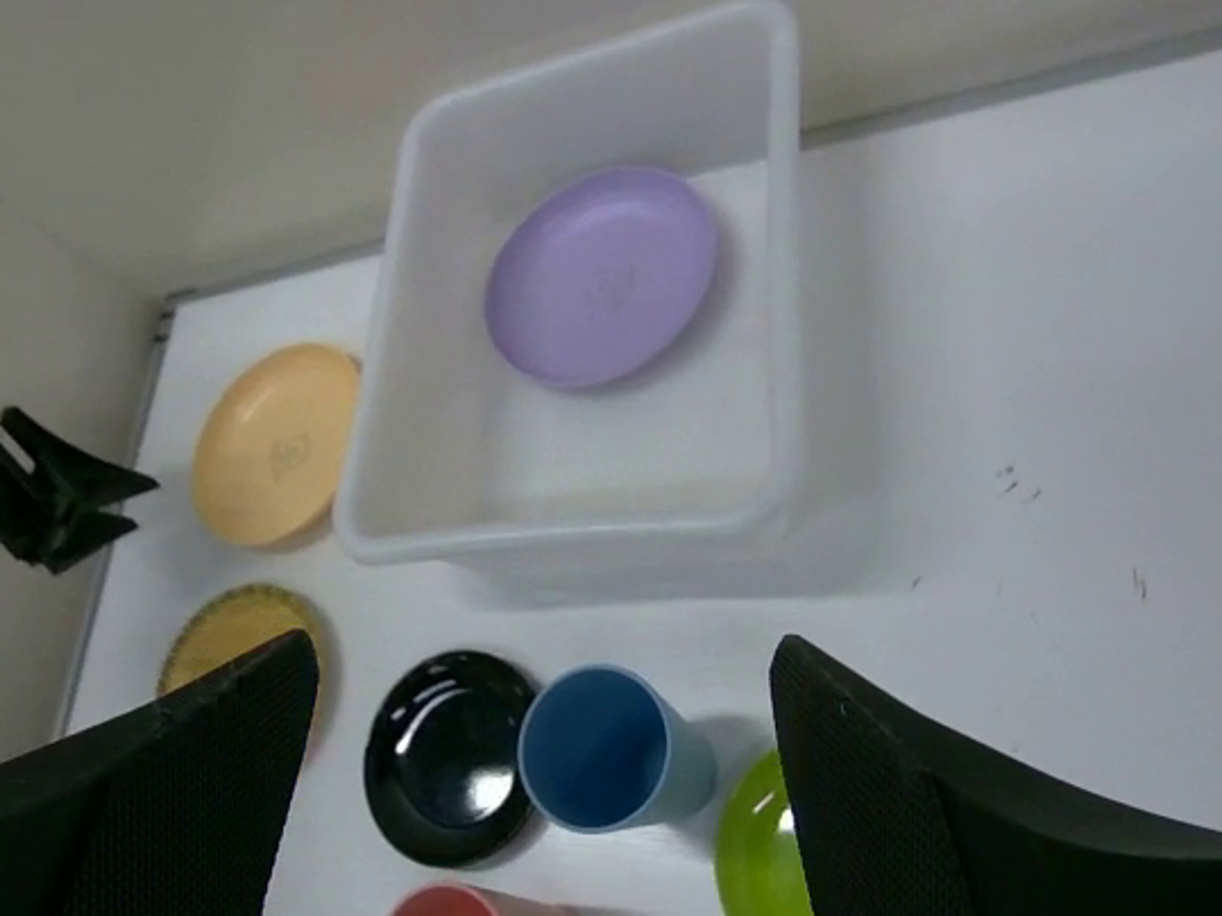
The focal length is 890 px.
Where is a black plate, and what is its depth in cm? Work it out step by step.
Location: (443, 781)
Endpoints: (444, 867), (452, 652)
Size in the image = sqrt((452 - 444)**2 + (867 - 652)**2) = 215 px
Physical size ~ 14.8 cm
Depth = focal length * physical size / size in the image = 890 * 14.8 / 215 = 61.3 cm
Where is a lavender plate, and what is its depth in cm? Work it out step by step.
Location: (604, 273)
Endpoints: (515, 364), (691, 188)
Size in the image = sqrt((691 - 515)**2 + (364 - 188)**2) = 249 px
Physical size ~ 19.5 cm
Depth = focal length * physical size / size in the image = 890 * 19.5 / 249 = 69.7 cm
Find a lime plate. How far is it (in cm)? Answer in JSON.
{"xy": [760, 862], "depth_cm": 52.1}
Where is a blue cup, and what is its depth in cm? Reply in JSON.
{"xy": [613, 760], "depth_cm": 54.9}
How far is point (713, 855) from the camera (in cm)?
54.3
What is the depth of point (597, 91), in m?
0.66
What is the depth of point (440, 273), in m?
0.70
